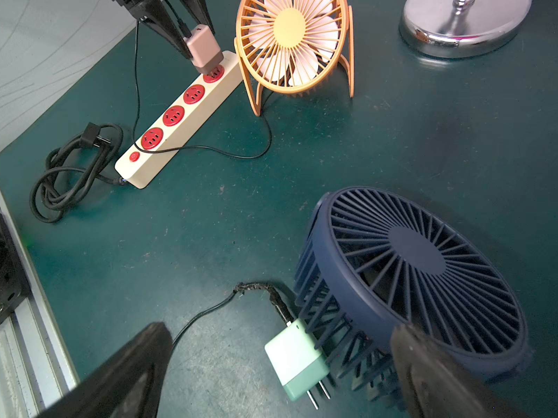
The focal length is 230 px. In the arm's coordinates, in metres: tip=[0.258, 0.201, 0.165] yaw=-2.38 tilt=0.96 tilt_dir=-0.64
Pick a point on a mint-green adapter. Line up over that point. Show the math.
Mint-green adapter: at (296, 361)
Where the gripper would land: (309, 336)
Offset right in the picture: about -0.012 m
Offset up in the picture: about -0.018 m
Picture right, in the arm's axes = (cos(yaw), sin(yaw)) = (cos(-2.38), sin(-2.38)) = (-0.724, -0.690)
Picture up, in the arm's axes = (-sin(yaw), cos(yaw)) = (0.690, -0.724)
Move = offset right * picture right + offset up * picture up = -0.012 * (-0.724, -0.690) + (-0.018) * (0.690, -0.724) = (-0.004, 0.021) m
Target = tip + move = (0.258, 0.201) + (-0.004, 0.021) = (0.254, 0.222) m
Distance to move = sqrt((-0.004)^2 + 0.021^2) = 0.021 m
Lined up to begin with (within 0.02 m)? 0.021 >= 0.02, so no
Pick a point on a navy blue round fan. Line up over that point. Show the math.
Navy blue round fan: at (415, 267)
Where the gripper would land: (309, 336)
Offset right in the picture: about 0.075 m
Offset up in the picture: about 0.036 m
Picture right, in the arm's axes = (cos(yaw), sin(yaw)) = (cos(-2.38), sin(-2.38)) = (-0.724, -0.690)
Picture up, in the arm's axes = (-sin(yaw), cos(yaw)) = (0.690, -0.724)
Move = offset right * picture right + offset up * picture up = 0.075 * (-0.724, -0.690) + 0.036 * (0.690, -0.724) = (-0.029, -0.078) m
Target = tip + move = (0.258, 0.201) + (-0.029, -0.078) = (0.229, 0.123) m
Distance to move = sqrt((-0.029)^2 + (-0.078)^2) = 0.083 m
Lined up to begin with (within 0.02 m)? 0.083 >= 0.02, so no
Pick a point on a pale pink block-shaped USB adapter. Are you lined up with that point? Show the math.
Pale pink block-shaped USB adapter: at (204, 48)
Where the gripper would land: (309, 336)
Offset right in the picture: about -0.120 m
Offset up in the picture: about 0.326 m
Picture right, in the arm's axes = (cos(yaw), sin(yaw)) = (cos(-2.38), sin(-2.38)) = (-0.724, -0.690)
Picture up, in the arm's axes = (-sin(yaw), cos(yaw)) = (0.690, -0.724)
Move = offset right * picture right + offset up * picture up = -0.120 * (-0.724, -0.690) + 0.326 * (0.690, -0.724) = (0.312, -0.153) m
Target = tip + move = (0.258, 0.201) + (0.312, -0.153) = (0.570, 0.048) m
Distance to move = sqrt(0.312^2 + (-0.153)^2) = 0.347 m
Lined up (within 0.02 m)? 0.347 >= 0.02, so no
